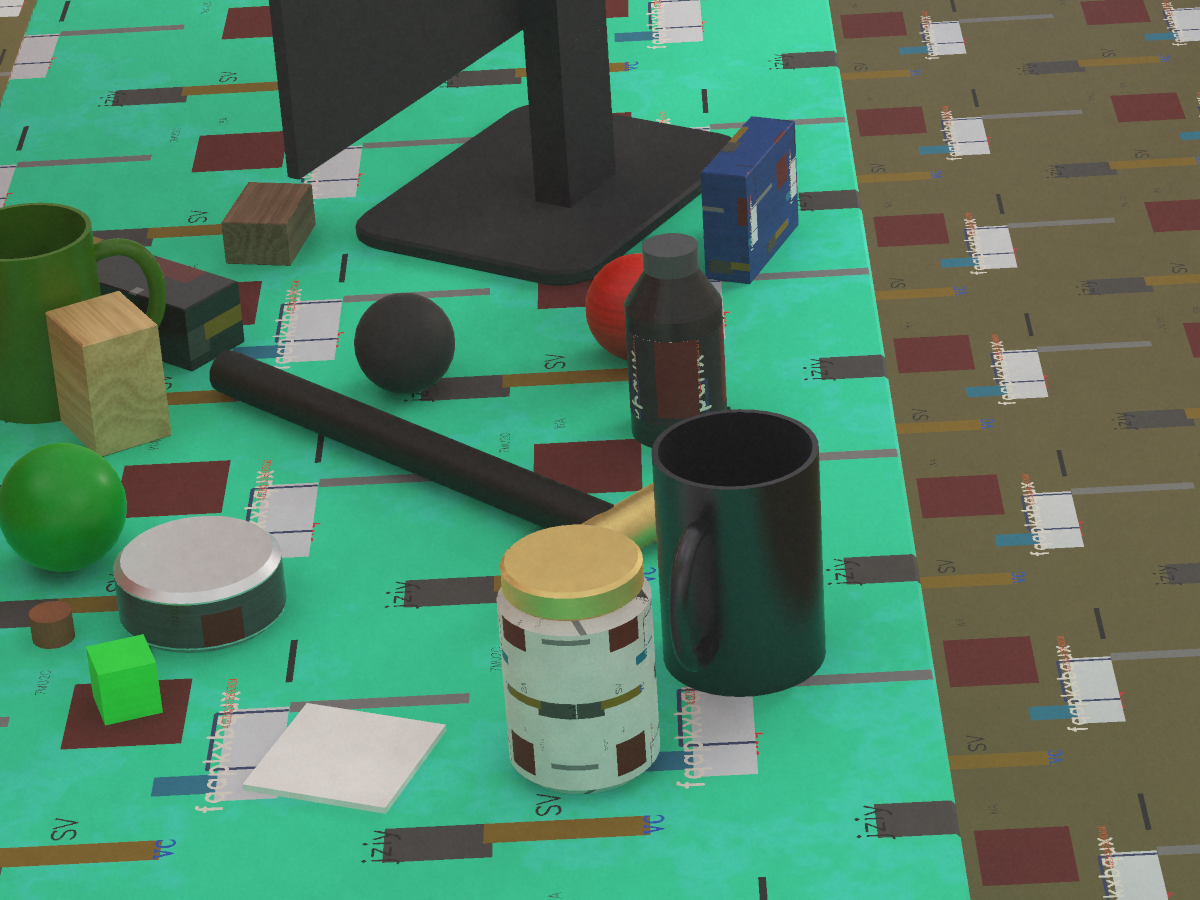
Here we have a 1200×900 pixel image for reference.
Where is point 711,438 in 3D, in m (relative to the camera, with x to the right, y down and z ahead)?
(0.054, -0.006, 1.796)

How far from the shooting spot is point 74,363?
79.42 inches

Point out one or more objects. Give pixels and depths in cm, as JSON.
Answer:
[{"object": "can", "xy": [200, 584], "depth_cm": 183.3}, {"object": "bottle", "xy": [673, 339], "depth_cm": 196.7}]

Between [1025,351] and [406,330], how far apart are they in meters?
1.472

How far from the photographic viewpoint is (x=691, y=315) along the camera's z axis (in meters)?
1.964

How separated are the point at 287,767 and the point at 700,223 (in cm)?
62.4

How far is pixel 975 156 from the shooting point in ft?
12.524

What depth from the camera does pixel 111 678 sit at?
1.779 m

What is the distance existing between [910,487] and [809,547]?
1.463 meters

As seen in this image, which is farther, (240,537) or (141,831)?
(240,537)

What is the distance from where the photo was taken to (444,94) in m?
2.454

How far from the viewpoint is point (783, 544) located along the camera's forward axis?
174.5cm

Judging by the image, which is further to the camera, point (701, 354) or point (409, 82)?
point (409, 82)

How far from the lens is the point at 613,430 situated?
6.643ft

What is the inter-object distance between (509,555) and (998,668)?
4.299 feet

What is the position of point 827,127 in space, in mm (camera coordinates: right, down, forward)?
(146, -207, 2370)

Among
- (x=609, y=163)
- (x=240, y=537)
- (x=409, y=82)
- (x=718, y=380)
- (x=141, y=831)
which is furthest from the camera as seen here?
(x=609, y=163)

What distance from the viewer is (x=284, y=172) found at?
7.732ft
